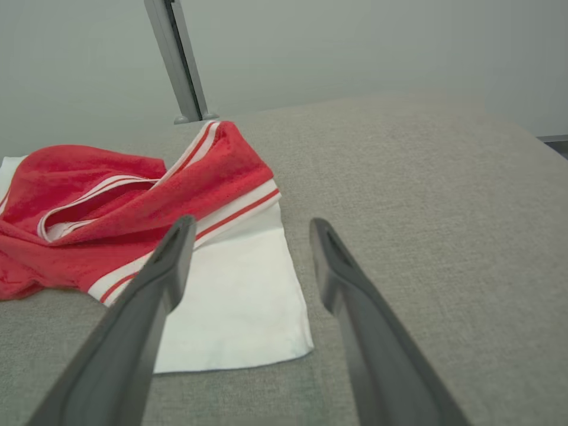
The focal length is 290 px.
Question: From this vantage point, how far off is the surface at <94, 74>?
A. 28.4cm
B. 56.7cm
Answer: B. 56.7cm

Question: The surface at <86, 39> — depth?
A. 52.3cm
B. 21.9cm
C. 14.2cm
D. 33.9cm
Answer: A. 52.3cm

Question: The surface at <64, 275> or the surface at <235, 69>, farther from camera?
A. the surface at <235, 69>
B. the surface at <64, 275>
Answer: A. the surface at <235, 69>

Question: I need the actual distance from the surface at <235, 69> to the surface at <94, 74>, not the on-screen one.
A. 46.6cm
B. 29.9cm
C. 72.7cm
D. 113.3cm
Answer: B. 29.9cm

Question: How much distance lies between the surface at <198, 177> and the surface at <86, 39>, point to point?
A. 38.1cm
B. 25.5cm
C. 56.8cm
Answer: C. 56.8cm

Question: From the camera's point of view, is the surface at <198, 177> more than 10cm away?
A. Yes
B. No
Answer: A. Yes

Question: Say which is nearer to the lens: the surface at <477, 283> or the surface at <461, 165>.
A. the surface at <461, 165>
B. the surface at <477, 283>
Answer: B. the surface at <477, 283>

